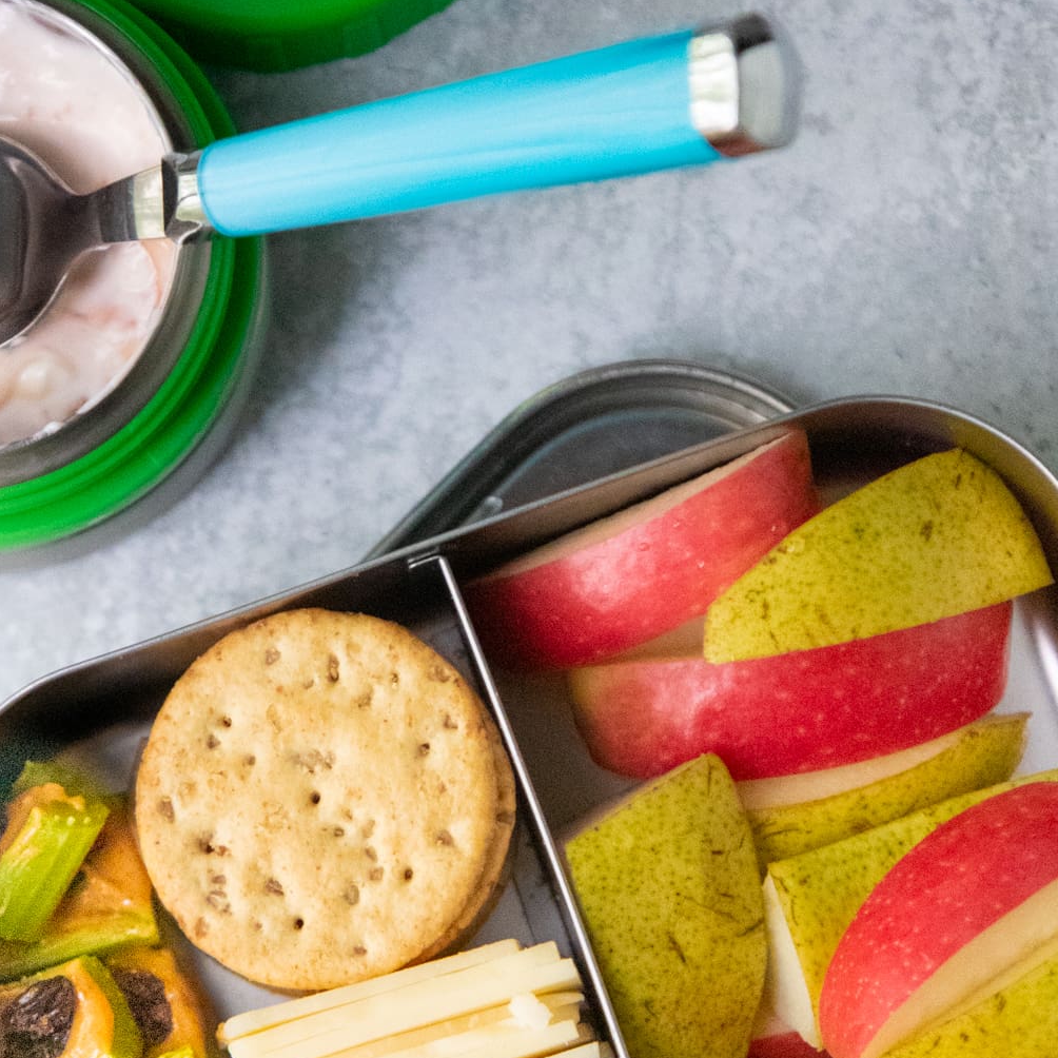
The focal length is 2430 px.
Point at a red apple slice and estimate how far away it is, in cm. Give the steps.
Location: (796, 701)
Edge pixels: (584, 730), (1003, 670)
Size in the image = √((1003 − 584)² + (730 − 670)²) = 423 px
True size ≈ 5.9 cm
Depth = focal length × true size / size in the image = 2430 × 5.9 / 423 = 33.9 cm
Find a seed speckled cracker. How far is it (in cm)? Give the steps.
Location: (324, 799)
Edge pixels: (318, 612), (329, 986)
Size in the image = √((329 − 318)² + (986 − 612)²) = 374 px
True size ≈ 5.2 cm
Depth = focal length × true size / size in the image = 2430 × 5.2 / 374 = 33.8 cm
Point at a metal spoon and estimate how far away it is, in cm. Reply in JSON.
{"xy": [324, 159], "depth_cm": 31.2}
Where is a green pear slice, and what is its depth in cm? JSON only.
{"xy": [674, 936], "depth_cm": 32.7}
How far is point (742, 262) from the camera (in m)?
0.371
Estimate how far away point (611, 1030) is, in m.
0.324
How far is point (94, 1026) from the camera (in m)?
0.328
